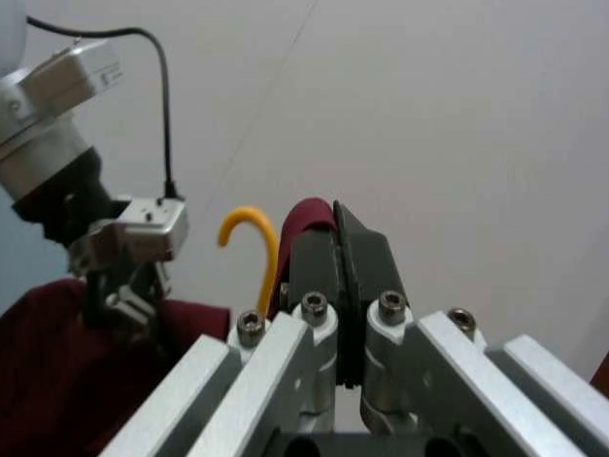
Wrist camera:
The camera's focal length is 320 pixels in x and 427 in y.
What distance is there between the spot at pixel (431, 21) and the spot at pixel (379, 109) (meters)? 0.162
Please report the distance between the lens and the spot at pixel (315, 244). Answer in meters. 0.120
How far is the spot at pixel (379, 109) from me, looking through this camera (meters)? 0.617
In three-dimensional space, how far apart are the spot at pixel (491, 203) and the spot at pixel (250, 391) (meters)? 0.644
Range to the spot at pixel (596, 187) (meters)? 0.591
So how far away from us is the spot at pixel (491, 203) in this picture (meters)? 0.593
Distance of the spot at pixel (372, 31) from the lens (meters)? 0.627
